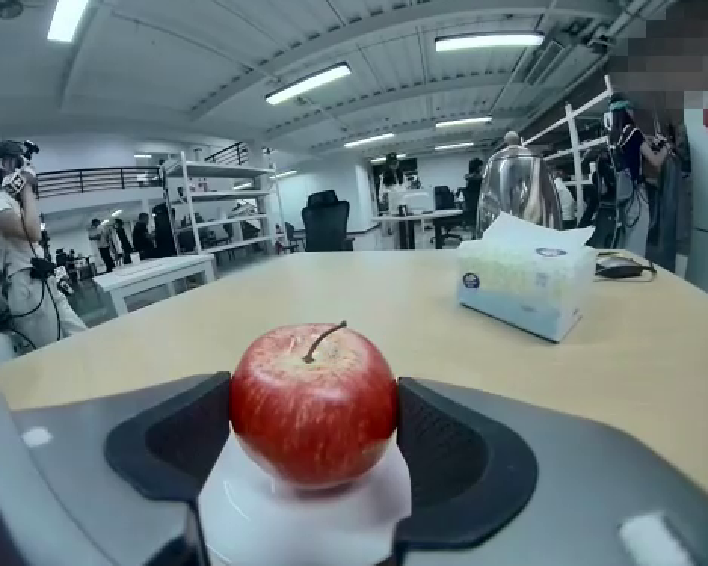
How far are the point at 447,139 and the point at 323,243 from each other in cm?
474.9

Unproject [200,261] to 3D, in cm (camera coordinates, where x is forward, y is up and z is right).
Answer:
(101.9, 10.4, -80.0)

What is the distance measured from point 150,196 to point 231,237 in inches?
213.35

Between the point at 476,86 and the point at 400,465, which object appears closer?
the point at 400,465

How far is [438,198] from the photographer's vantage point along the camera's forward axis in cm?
427.9

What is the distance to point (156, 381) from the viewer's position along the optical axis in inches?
6.68

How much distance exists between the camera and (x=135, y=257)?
0.95 metres

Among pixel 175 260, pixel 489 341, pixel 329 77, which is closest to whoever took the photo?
pixel 489 341

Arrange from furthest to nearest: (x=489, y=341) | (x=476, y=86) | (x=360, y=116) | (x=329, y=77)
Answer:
(x=360, y=116) → (x=476, y=86) → (x=329, y=77) → (x=489, y=341)

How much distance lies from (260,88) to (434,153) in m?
4.19

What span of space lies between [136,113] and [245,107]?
167.3cm

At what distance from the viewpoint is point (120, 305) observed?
2.157 feet

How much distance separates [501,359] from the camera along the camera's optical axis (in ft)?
0.59

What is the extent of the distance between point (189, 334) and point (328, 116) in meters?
4.52

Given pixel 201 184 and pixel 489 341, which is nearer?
pixel 489 341

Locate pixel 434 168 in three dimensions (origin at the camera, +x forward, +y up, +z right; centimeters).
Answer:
(509.5, 272.5, 199.9)

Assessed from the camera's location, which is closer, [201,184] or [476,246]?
[476,246]

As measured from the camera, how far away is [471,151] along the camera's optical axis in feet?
15.80

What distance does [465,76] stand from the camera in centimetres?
270.4

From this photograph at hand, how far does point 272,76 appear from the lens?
1.92m

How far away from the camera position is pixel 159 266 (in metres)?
0.91

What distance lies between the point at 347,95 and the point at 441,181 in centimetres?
305.6

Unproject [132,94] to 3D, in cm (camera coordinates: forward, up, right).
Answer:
(141.0, 228.6, -257.9)
